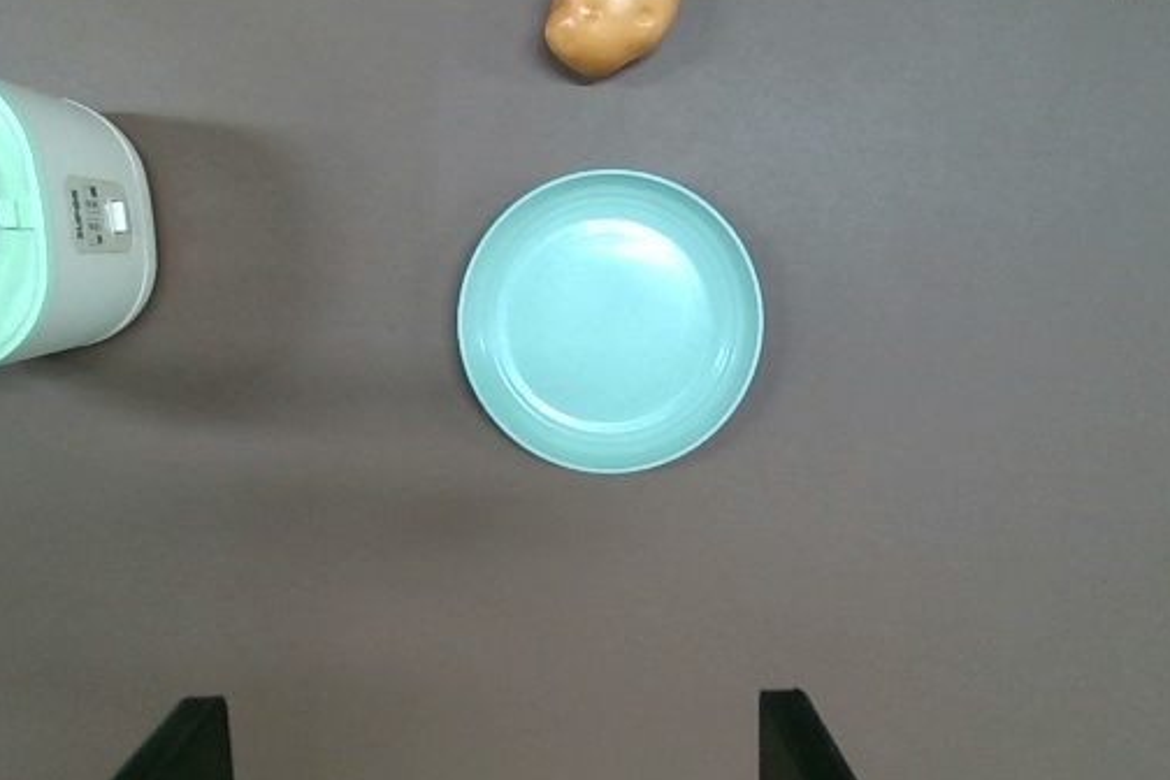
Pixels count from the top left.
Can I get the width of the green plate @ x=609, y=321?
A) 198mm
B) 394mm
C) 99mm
A
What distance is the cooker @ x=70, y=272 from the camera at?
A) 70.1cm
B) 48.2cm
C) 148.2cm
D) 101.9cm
B
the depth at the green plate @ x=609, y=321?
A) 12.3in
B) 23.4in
B
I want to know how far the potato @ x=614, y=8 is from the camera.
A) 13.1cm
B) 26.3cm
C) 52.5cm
C
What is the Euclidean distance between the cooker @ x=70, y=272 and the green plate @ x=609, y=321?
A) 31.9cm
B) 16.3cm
A
